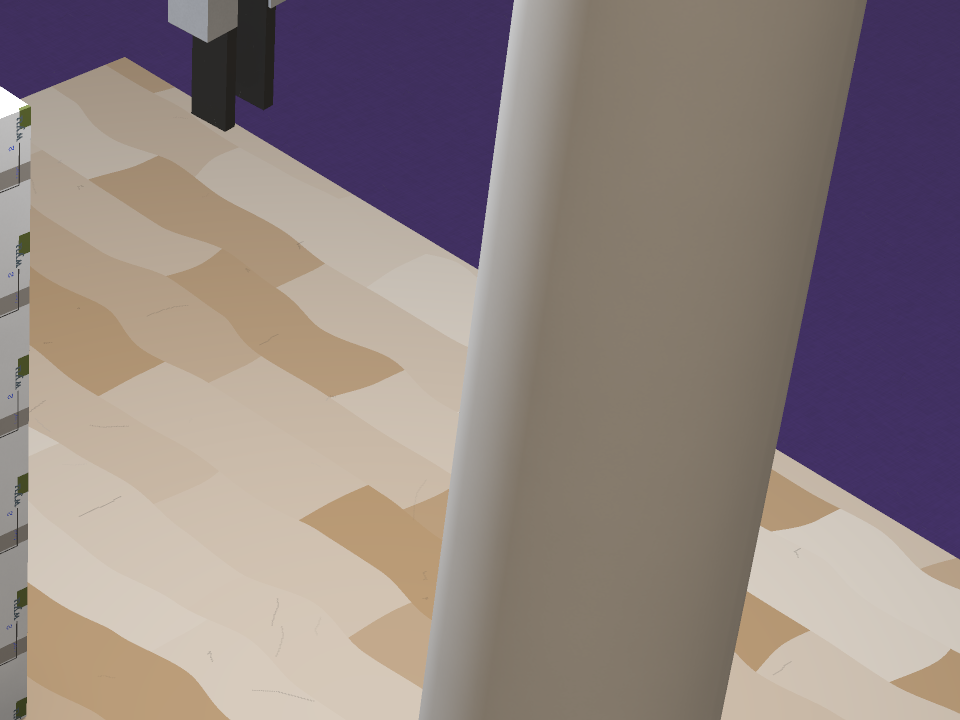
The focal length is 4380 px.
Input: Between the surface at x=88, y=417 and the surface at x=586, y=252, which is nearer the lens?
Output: surface at x=586, y=252
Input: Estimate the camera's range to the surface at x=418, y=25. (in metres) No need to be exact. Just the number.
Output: 4.2
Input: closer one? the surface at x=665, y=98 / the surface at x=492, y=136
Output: surface at x=665, y=98
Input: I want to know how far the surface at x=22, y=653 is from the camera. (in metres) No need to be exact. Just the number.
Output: 1.8
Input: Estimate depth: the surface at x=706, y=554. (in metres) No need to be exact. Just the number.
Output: 1.0
